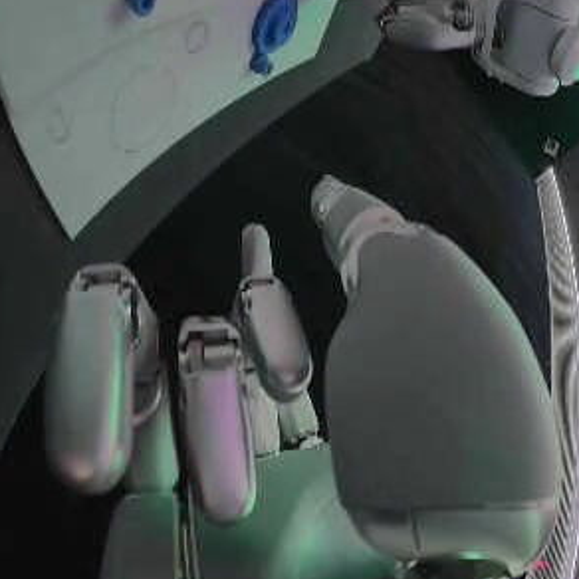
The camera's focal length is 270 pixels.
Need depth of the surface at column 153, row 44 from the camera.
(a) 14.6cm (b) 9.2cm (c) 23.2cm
(a)
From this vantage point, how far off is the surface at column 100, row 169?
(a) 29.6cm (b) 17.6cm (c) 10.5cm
(b)
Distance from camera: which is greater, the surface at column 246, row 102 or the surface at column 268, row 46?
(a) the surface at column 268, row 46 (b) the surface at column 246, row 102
(b)
